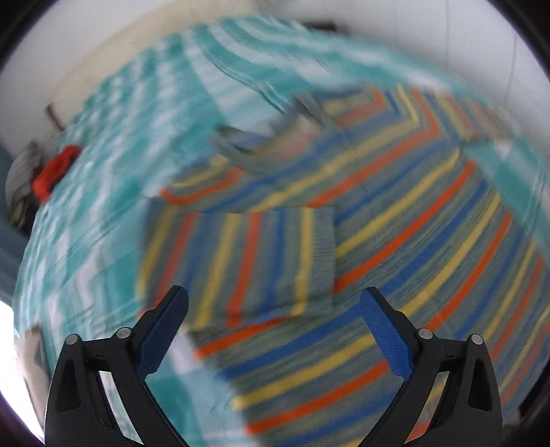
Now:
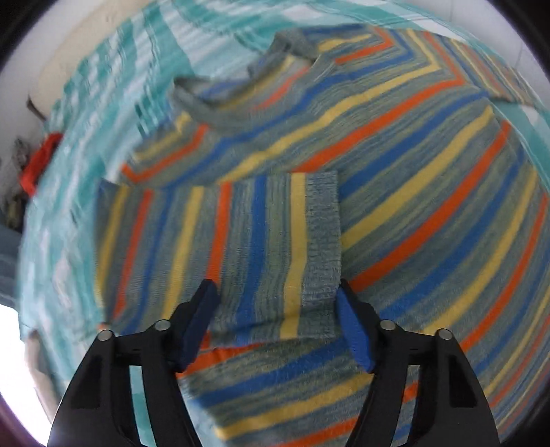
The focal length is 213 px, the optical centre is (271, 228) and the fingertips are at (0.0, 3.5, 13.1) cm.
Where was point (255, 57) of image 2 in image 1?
[277, 116]
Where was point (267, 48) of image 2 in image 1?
[287, 109]
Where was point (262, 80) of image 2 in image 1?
[283, 137]
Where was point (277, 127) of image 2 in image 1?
[293, 174]
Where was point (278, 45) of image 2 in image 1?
[296, 109]
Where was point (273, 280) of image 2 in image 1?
[288, 277]
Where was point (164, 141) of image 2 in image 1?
[203, 175]
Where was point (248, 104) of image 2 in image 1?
[272, 155]
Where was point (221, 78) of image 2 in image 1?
[250, 130]
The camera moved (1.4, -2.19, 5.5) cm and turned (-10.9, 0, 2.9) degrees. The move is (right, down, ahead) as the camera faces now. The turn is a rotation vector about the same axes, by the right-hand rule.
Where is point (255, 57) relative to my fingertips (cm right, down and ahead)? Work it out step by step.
Match in image 1: (277, 116)
Lens distortion: too large to triangulate
Estimated depth ≈ 17.1 cm
Right of the camera ≈ -1.7 cm
Down from the camera ≈ -18.0 cm
From the fingertips = (right, down, depth) − fingertips = (-1.7, -18.0, 17.1) − (0.0, 3.5, 13.1) = (-1.7, -21.5, 4.0) cm
Would the fingertips close on that exact spot? no
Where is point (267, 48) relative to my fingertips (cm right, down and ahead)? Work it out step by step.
Match in image 1: (287, 109)
Lens distortion: too large to triangulate
Estimated depth ≈ 17.0 cm
Right of the camera ≈ -0.4 cm
Down from the camera ≈ -19.6 cm
From the fingertips = (right, down, depth) − fingertips = (-0.4, -19.6, 17.0) − (0.0, 3.5, 13.1) = (-0.4, -23.1, 3.9) cm
Would the fingertips close on that exact spot? no
